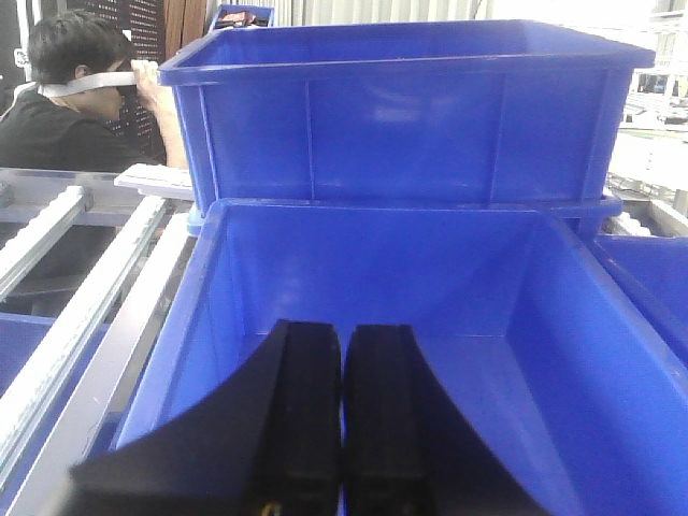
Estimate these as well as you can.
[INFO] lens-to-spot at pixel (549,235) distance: 0.51 meters
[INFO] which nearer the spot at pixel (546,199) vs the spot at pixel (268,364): The spot at pixel (268,364)
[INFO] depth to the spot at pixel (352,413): 0.09 meters
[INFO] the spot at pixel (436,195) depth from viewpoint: 0.56 meters
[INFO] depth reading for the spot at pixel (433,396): 0.09 meters
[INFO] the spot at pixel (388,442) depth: 0.08 meters
